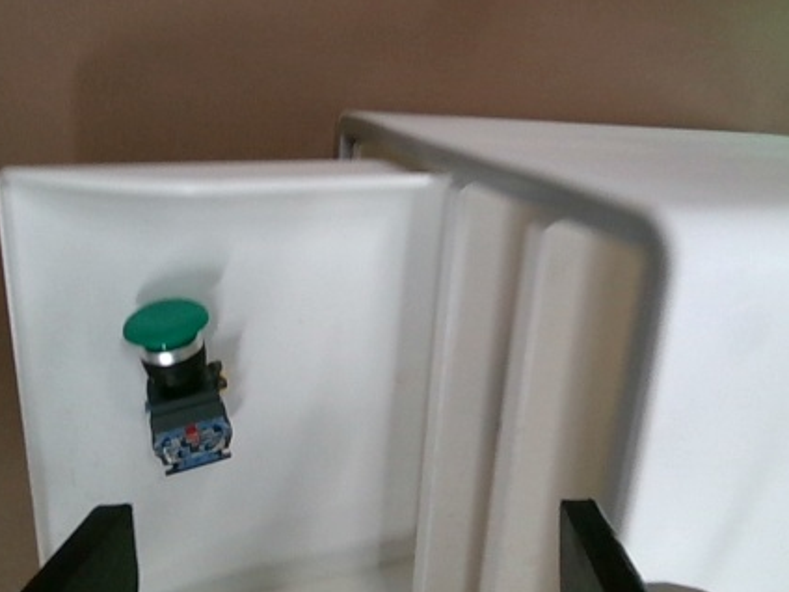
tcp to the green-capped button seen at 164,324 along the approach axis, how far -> 16.3 cm
